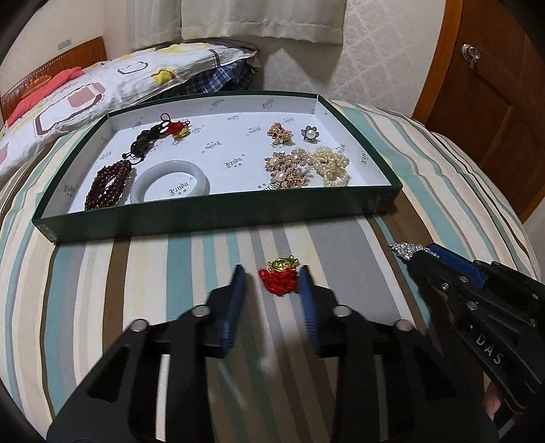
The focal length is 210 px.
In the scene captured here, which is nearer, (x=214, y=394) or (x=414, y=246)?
(x=214, y=394)

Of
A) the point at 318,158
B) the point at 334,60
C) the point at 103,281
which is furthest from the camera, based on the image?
the point at 334,60

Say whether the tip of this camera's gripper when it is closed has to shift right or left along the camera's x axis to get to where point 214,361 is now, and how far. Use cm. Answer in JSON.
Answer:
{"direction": "left", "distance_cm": 3.2}

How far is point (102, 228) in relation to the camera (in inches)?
4.64

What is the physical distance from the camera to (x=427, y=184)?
21.8cm

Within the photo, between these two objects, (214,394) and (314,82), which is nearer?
(214,394)

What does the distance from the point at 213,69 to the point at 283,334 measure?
86.0 cm

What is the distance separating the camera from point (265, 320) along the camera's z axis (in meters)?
0.11

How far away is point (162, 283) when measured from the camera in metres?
0.12

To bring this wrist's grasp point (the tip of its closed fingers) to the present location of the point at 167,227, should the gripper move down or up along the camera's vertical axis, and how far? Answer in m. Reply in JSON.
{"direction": "up", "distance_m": 0.029}

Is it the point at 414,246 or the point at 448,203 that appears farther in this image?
the point at 448,203

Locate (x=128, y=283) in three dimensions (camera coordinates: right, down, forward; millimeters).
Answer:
(-98, 43, 113)

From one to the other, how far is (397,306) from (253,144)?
0.21 meters

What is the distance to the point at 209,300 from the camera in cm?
8.6

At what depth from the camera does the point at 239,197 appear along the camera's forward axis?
124 millimetres

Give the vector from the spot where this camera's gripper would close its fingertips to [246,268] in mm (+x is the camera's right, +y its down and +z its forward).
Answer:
(-16, -3, 2)

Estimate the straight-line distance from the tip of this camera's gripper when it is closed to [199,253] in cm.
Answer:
5.1

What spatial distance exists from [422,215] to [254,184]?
176mm

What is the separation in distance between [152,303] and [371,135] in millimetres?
336

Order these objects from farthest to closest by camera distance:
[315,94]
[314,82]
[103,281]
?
[314,82] > [315,94] > [103,281]

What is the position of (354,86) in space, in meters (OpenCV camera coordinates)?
(0.323, -0.524, 0.654)

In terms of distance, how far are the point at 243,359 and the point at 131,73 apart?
0.82 metres

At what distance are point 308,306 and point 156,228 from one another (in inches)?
4.44

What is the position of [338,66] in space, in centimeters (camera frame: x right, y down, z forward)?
(25.7, -59.8, 62.9)

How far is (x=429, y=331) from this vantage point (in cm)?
10.6

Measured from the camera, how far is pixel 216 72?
25.11 inches

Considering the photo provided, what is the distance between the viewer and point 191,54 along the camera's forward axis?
0.57 meters
